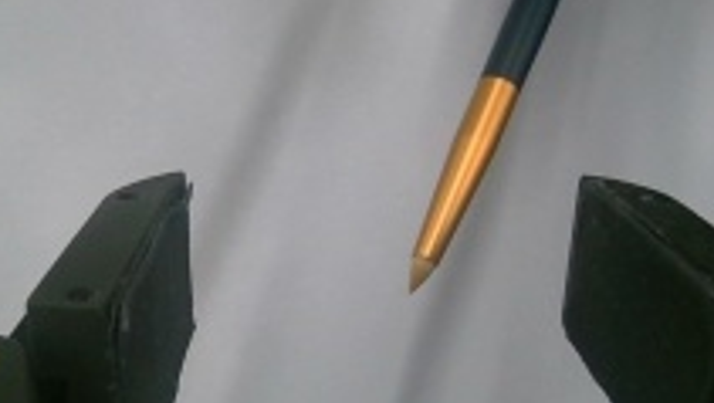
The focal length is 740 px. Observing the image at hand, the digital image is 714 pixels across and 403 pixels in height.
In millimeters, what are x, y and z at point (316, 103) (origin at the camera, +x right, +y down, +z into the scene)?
(-11, -27, 202)

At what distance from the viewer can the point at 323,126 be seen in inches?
7.86

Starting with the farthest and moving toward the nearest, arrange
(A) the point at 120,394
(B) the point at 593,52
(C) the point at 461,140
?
(B) the point at 593,52 > (C) the point at 461,140 > (A) the point at 120,394

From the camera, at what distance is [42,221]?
172mm

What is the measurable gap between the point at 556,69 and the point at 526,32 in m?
0.10

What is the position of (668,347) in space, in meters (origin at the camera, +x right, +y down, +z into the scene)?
(0.035, 0.016, 0.084)

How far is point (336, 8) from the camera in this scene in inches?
8.44

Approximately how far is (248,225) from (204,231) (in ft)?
0.04

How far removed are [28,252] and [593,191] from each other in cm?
12.9

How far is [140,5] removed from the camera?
19.9 cm

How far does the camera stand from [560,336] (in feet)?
0.64

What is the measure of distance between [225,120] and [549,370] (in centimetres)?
10.6

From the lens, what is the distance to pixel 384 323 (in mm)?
184

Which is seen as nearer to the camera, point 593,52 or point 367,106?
point 367,106

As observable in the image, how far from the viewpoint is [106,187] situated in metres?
0.18

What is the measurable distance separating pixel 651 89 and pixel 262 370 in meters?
0.15

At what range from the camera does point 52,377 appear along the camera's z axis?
71 millimetres

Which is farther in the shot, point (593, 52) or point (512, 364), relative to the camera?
point (593, 52)

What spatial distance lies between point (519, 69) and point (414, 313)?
3.05 inches

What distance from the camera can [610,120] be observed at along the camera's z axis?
224 mm

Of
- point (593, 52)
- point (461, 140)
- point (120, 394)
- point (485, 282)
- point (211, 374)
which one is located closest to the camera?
point (120, 394)

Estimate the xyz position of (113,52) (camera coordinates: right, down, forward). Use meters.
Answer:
(-0.065, -0.039, 0.192)

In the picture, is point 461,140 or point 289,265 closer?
point 461,140
